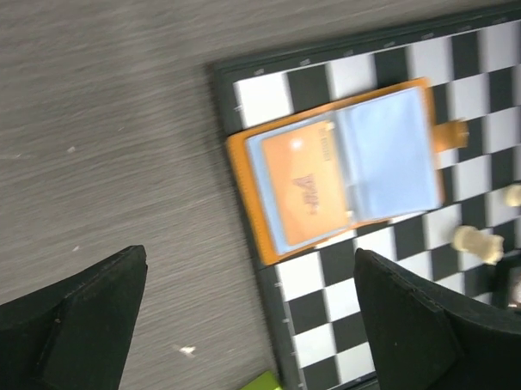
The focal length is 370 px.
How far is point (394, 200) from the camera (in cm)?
29.1
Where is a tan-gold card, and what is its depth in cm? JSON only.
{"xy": [299, 152], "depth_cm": 27.4}
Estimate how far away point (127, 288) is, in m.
0.13
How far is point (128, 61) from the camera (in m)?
0.26
